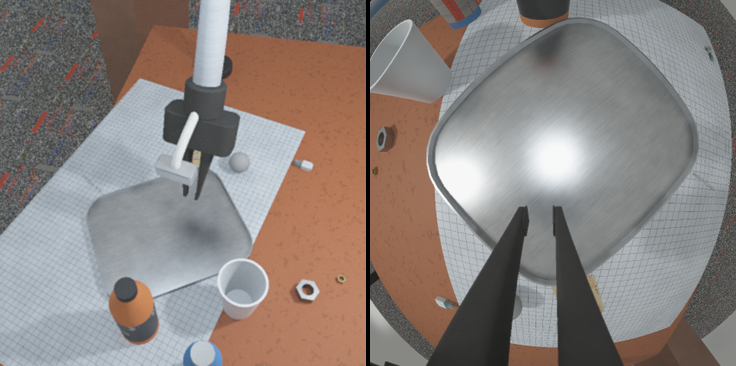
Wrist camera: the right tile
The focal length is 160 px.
In the robot's wrist image, does the tool tip move up or down to aim at the cup at (421, 77)? Format: JSON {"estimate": "up"}
How much farther forward along the gripper's axis is the nut at (387, 139) than the fingertips? Measure in meters. Format: JSON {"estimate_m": 0.061}
is the gripper right of the cup at (421, 77)
Format: JSON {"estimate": true}
Does the drill bit at (705, 182) lie on the left-hand or right-hand side of the gripper? Format: JSON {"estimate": "right"}
What left/right and up/down correction puts the nut at (387, 139) dead ahead of the jaws? Measure in meters. Format: JSON Count right and down as positive. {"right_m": -0.222, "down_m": -0.062}
What is the depth value of the drill bit at (705, 182)? Measure in meters. Format: JSON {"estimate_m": 0.155}
